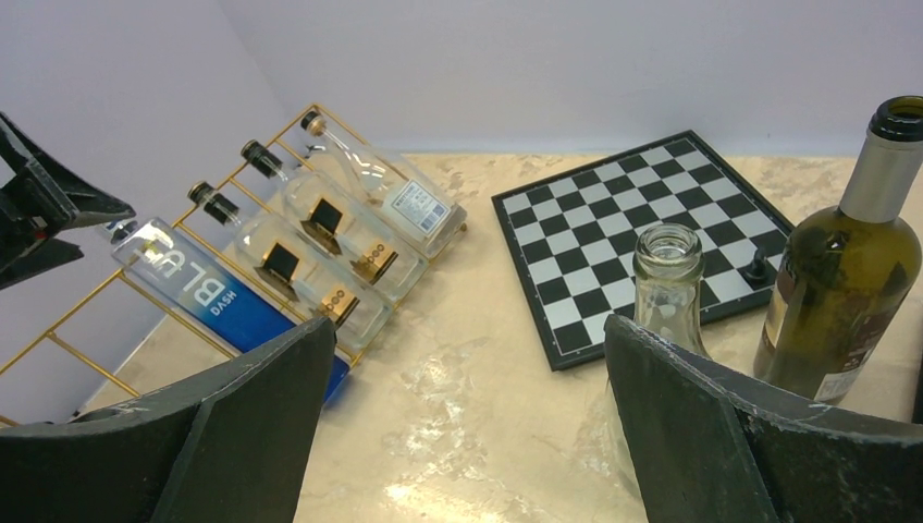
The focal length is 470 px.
required lateral move for the dark labelled bottle at x=850, y=256 = Right.
the dark labelled bottle at x=850, y=256 ahead of fingertips along the approach axis = 12 centimetres.
